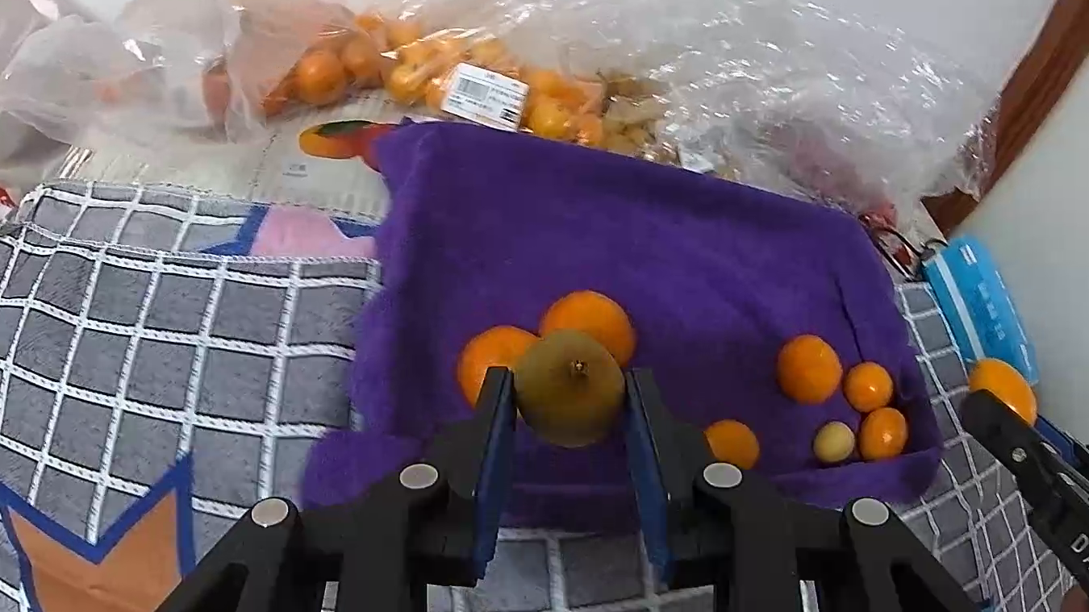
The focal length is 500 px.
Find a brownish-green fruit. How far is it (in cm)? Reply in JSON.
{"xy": [569, 386], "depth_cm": 10.9}
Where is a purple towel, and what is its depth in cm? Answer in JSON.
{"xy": [617, 229], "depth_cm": 31.1}
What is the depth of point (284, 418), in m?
0.180
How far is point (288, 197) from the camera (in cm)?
25.4
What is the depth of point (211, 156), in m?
0.252
